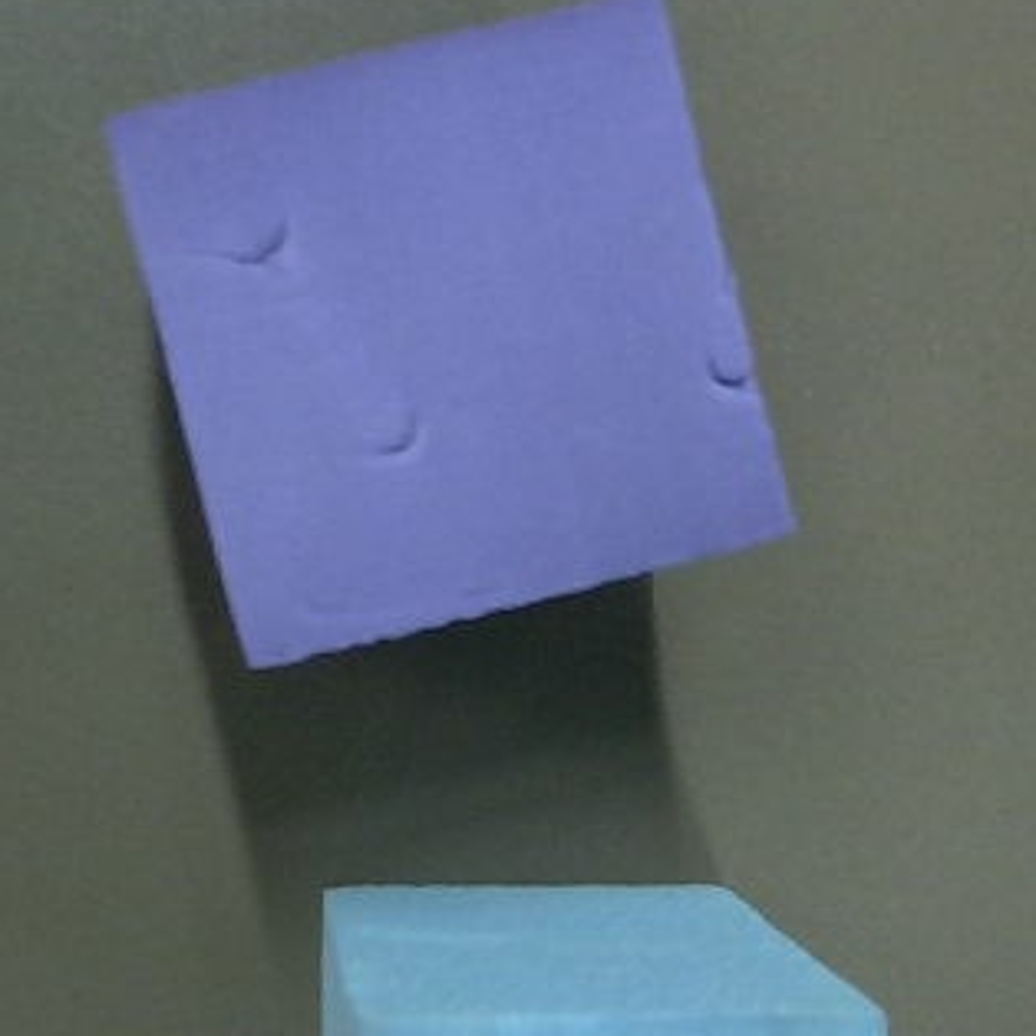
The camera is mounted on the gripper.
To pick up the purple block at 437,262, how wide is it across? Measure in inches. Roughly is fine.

2in or so.

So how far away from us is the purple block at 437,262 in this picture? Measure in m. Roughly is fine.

Roughly 0.16m.

